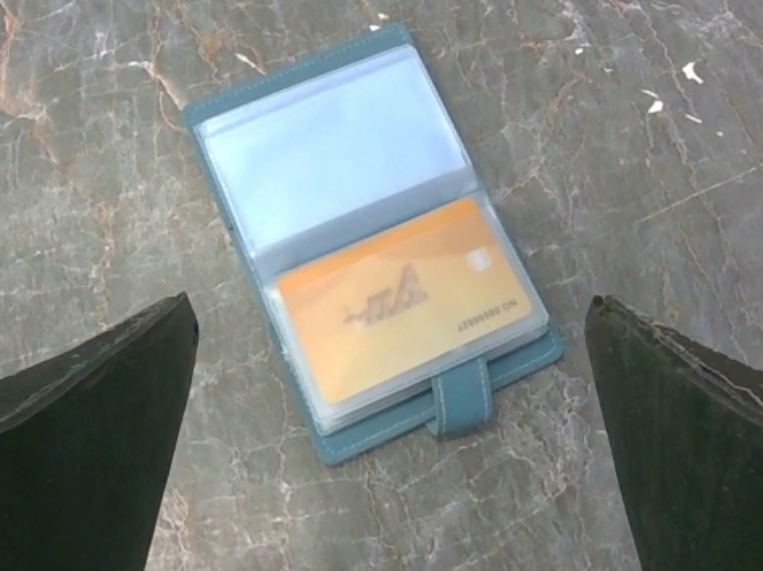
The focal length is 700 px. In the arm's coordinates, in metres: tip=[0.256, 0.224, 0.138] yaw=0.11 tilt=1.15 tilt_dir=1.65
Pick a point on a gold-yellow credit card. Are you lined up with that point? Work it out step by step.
Gold-yellow credit card: pixel (402, 297)
Spot straight below the gripper: (368, 355)
Offset right in the picture ≈ 0.013 m
Offset up in the picture ≈ 0.023 m
Picture right, in the arm's axes = (cos(yaw), sin(yaw)) = (cos(0.11), sin(0.11)) = (0.994, 0.110)
Picture up, in the arm's axes = (-sin(yaw), cos(yaw)) = (-0.110, 0.994)
Move = offset right × picture right + offset up × picture up = 0.013 × (0.994, 0.110) + 0.023 × (-0.110, 0.994) = (0.010, 0.024) m
New position = tip + move = (0.256, 0.224) + (0.010, 0.024) = (0.266, 0.248) m
Distance to move = √(0.010² + 0.024²) = 0.026 m
Lined up (within 0.02 m)? 0.026 ≥ 0.02, so no
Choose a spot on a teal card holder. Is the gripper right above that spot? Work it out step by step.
Teal card holder: pixel (287, 228)
Spot straight below the gripper: (368, 355)
Offset right in the picture ≈ -0.032 m
Offset up in the picture ≈ 0.050 m
Picture right, in the arm's axes = (cos(yaw), sin(yaw)) = (cos(0.11), sin(0.11)) = (0.994, 0.110)
Picture up, in the arm's axes = (-sin(yaw), cos(yaw)) = (-0.110, 0.994)
Move = offset right × picture right + offset up × picture up = -0.032 × (0.994, 0.110) + 0.050 × (-0.110, 0.994) = (-0.037, 0.046) m
New position = tip + move = (0.256, 0.224) + (-0.037, 0.046) = (0.219, 0.270) m
Distance to move = √((-0.037)² + 0.046²) = 0.059 m
Lined up (within 0.02 m)? 0.059 ≥ 0.02, so no
